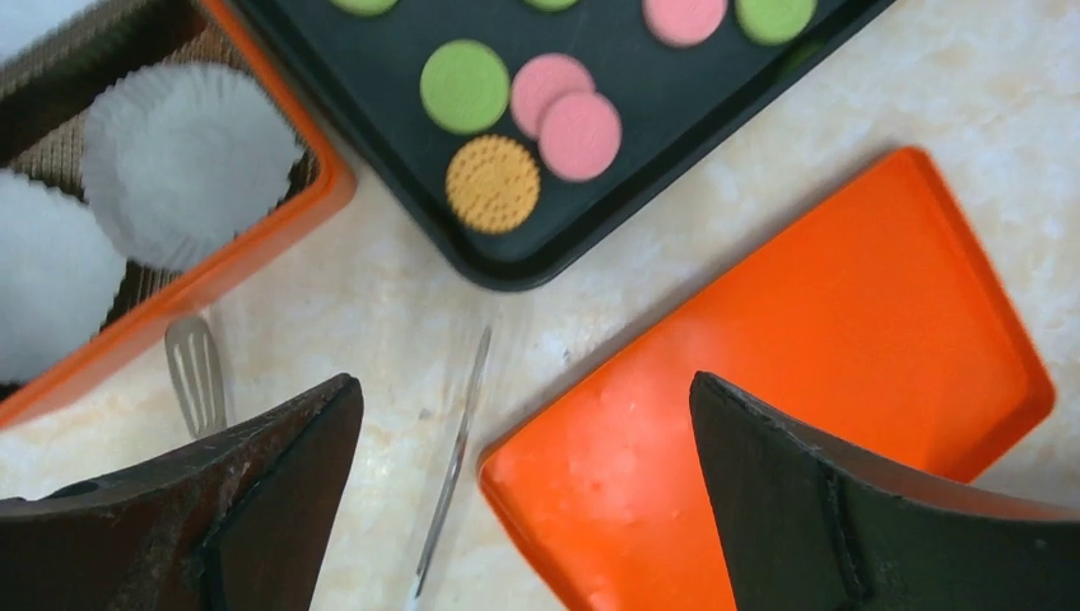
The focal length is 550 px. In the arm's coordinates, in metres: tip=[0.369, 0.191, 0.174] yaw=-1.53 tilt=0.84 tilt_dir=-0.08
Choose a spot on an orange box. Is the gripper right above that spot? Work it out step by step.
Orange box: pixel (129, 336)
Where the gripper would land: (492, 336)
Gap right in the image ≈ -0.158 m
Gap up in the image ≈ 0.005 m
Image right, in the arm's axes = (cos(yaw), sin(yaw)) = (cos(-1.53), sin(-1.53)) = (0.041, -0.999)
Image up, in the arm's axes = (-sin(yaw), cos(yaw)) = (0.999, 0.041)
Move = gap right × image right + gap up × image up = -0.158 × (0.041, -0.999) + 0.005 × (0.999, 0.041) = (-0.001, 0.158) m
New position = tip + move = (0.369, 0.191) + (-0.001, 0.158) = (0.368, 0.349) m
Distance to move = √((-0.001)² + 0.158²) = 0.158 m
Lined up (within 0.02 m)? 0.158 ≥ 0.02, so no
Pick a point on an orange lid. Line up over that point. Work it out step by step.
Orange lid: pixel (856, 323)
Where the gripper would land: (492, 336)
Gap right in the image ≈ 0.222 m
Gap up in the image ≈ 0.006 m
Image right, in the arm's axes = (cos(yaw), sin(yaw)) = (cos(-1.53), sin(-1.53)) = (0.041, -0.999)
Image up, in the arm's axes = (-sin(yaw), cos(yaw)) = (0.999, 0.041)
Move = gap right × image right + gap up × image up = 0.222 × (0.041, -0.999) + 0.006 × (0.999, 0.041) = (0.015, -0.222) m
New position = tip + move = (0.369, 0.191) + (0.015, -0.222) = (0.384, -0.031) m
Distance to move = √(0.015² + (-0.222)²) = 0.223 m
Lined up to begin with (within 0.02 m)? 0.223 ≥ 0.02, so no
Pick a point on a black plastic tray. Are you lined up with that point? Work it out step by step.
Black plastic tray: pixel (688, 94)
Where the gripper would land: (492, 336)
Gap right in the image ≈ 0.108 m
Gap up in the image ≈ 0.136 m
Image right, in the arm's axes = (cos(yaw), sin(yaw)) = (cos(-1.53), sin(-1.53)) = (0.041, -0.999)
Image up, in the arm's axes = (-sin(yaw), cos(yaw)) = (0.999, 0.041)
Move = gap right × image right + gap up × image up = 0.108 × (0.041, -0.999) + 0.136 × (0.999, 0.041) = (0.140, -0.102) m
New position = tip + move = (0.369, 0.191) + (0.140, -0.102) = (0.509, 0.089) m
Distance to move = √(0.140² + (-0.102)²) = 0.173 m
Lined up (within 0.02 m)? 0.173 ≥ 0.02, so no
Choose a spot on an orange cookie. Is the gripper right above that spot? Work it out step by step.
Orange cookie: pixel (493, 175)
Where the gripper would land: (492, 336)
Gap right in the image ≈ -0.002 m
Gap up in the image ≈ 0.085 m
Image right, in the arm's axes = (cos(yaw), sin(yaw)) = (cos(-1.53), sin(-1.53)) = (0.041, -0.999)
Image up, in the arm's axes = (-sin(yaw), cos(yaw)) = (0.999, 0.041)
Move = gap right × image right + gap up × image up = -0.002 × (0.041, -0.999) + 0.085 × (0.999, 0.041) = (0.085, 0.005) m
New position = tip + move = (0.369, 0.191) + (0.085, 0.005) = (0.454, 0.196) m
Distance to move = √(0.085² + 0.005²) = 0.085 m
Lined up (within 0.02 m)? 0.085 ≥ 0.02, so no
